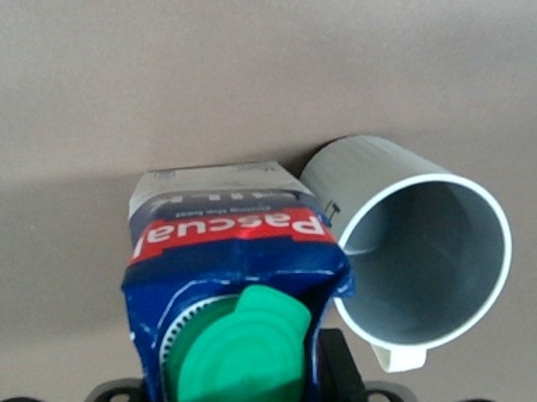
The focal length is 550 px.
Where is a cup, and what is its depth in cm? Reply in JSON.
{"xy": [422, 258], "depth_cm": 29.0}
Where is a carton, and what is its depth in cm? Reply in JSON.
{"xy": [232, 266], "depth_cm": 12.1}
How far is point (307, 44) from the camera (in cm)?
29.0
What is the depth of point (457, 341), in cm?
36.1
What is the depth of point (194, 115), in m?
0.289
